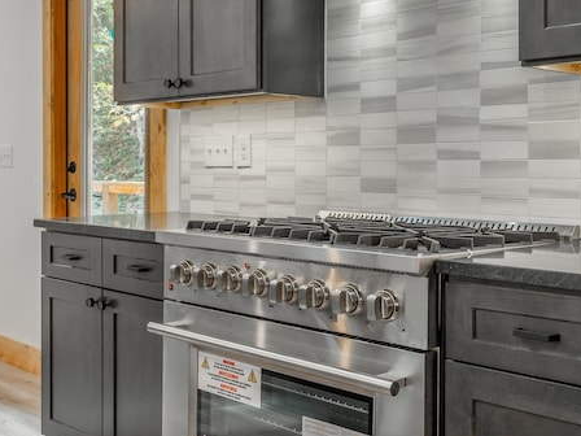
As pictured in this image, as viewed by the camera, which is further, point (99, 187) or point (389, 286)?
point (99, 187)

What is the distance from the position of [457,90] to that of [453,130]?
12cm

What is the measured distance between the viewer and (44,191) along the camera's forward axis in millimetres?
3984

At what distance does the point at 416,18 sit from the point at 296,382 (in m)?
1.20

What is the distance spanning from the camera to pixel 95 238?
259cm

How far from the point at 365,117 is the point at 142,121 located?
1303 mm

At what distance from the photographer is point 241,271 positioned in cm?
205

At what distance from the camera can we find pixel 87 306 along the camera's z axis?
2647 millimetres

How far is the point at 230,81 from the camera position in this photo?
8.53 feet

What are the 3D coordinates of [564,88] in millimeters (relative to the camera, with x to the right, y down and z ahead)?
(729, -343, 2145)

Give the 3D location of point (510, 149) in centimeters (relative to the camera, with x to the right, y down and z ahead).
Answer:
(62, -19, 226)

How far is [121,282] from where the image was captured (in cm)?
250

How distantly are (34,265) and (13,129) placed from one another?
74 cm

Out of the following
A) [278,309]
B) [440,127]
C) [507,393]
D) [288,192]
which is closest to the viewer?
[507,393]

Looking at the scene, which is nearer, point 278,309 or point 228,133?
point 278,309

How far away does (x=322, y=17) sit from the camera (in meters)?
2.72

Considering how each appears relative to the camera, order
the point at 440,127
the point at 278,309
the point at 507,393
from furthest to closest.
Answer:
1. the point at 440,127
2. the point at 278,309
3. the point at 507,393

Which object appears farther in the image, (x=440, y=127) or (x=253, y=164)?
(x=253, y=164)

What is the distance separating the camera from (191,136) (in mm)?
3257

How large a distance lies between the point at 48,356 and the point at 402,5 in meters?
1.71

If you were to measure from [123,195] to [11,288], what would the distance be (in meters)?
1.06

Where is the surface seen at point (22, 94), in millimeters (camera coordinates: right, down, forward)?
(-1387, -641, 4158)

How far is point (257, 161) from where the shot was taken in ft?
9.85
